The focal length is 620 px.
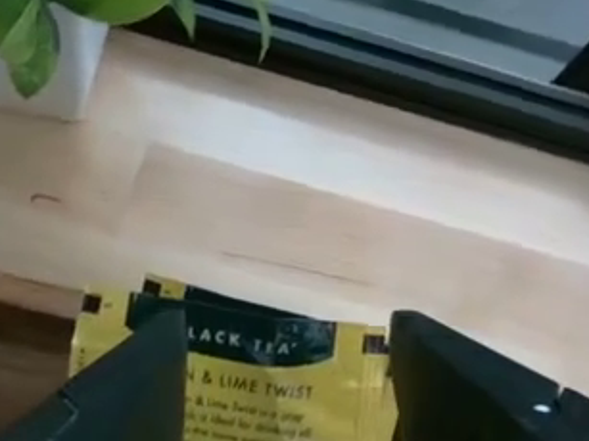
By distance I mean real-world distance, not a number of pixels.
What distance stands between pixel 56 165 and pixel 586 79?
0.816 ft

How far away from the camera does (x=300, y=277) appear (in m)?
0.230

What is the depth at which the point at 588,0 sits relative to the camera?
1.770 metres

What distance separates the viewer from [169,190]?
0.774 ft

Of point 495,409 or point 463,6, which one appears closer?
point 495,409

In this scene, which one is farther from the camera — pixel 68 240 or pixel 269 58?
pixel 269 58

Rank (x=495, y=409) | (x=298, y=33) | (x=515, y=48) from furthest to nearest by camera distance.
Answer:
(x=515, y=48), (x=298, y=33), (x=495, y=409)

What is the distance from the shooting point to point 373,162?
0.867 ft

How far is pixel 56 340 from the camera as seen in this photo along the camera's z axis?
0.198 m

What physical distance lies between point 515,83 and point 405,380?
213 mm

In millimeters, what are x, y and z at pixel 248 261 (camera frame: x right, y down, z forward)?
(-18, 15, 229)

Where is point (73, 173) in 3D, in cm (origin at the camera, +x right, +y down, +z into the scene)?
(-8.4, -1.8, 23.0)

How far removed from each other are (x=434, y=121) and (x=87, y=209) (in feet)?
0.508

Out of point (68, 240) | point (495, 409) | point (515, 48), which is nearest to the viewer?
point (495, 409)

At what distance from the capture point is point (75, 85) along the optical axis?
0.719ft

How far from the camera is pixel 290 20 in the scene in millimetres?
269

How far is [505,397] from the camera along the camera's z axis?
7.5cm

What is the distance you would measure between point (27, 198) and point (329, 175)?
117mm

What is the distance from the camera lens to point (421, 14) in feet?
5.291

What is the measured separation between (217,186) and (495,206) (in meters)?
0.116

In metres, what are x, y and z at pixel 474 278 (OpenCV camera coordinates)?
(0.069, 0.023, 0.247)

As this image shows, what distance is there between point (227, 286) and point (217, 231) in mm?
23

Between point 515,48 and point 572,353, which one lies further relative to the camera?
point 515,48
